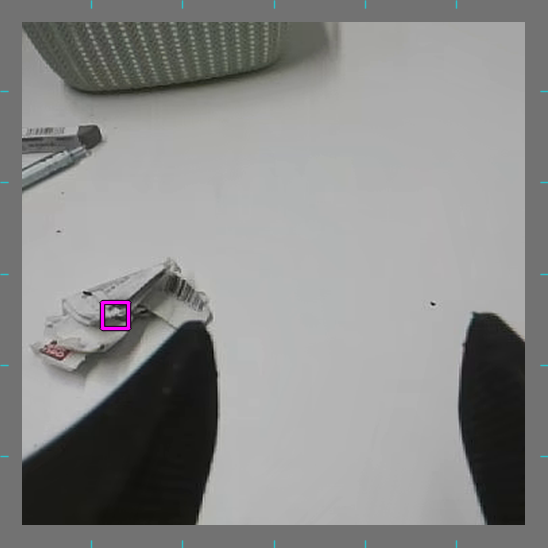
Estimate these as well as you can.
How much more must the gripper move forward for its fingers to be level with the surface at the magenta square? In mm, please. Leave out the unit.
211
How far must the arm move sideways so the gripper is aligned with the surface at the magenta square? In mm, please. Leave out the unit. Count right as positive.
-118
